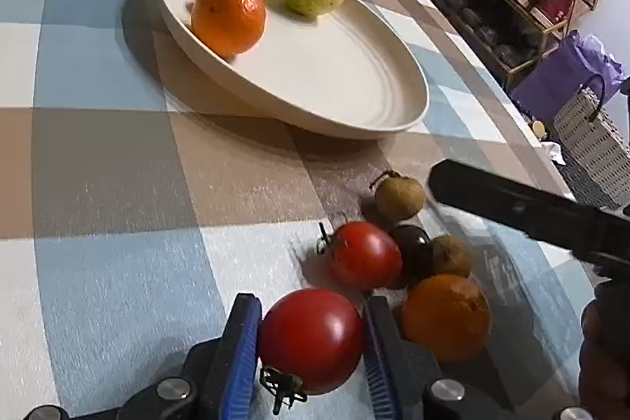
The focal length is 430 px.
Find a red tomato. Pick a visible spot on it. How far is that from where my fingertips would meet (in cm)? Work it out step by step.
Where the fingertips would meet: at (310, 308), depth ≈ 13.1 cm
Red tomato: at (312, 340), depth ≈ 10.9 cm
Ahead = object depth - fingertip depth = 10.9 - 13.1 = -2.2 cm
Right of the fingertips ≈ 0.0 cm
Down from the fingertips ≈ 0.3 cm
Total distance = sqrt(ahead^2 + right^2 + down^2) = sqrt((-2.2)^2 + 0.0^2 + 0.3^2) = 2.2 cm
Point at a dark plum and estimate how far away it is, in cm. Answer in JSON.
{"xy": [412, 251], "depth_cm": 19.6}
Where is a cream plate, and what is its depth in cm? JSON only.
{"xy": [344, 86], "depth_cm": 28.5}
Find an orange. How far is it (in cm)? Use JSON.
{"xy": [445, 317], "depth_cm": 16.7}
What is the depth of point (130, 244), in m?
0.15
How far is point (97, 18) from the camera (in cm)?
20.8
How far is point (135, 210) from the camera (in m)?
0.16
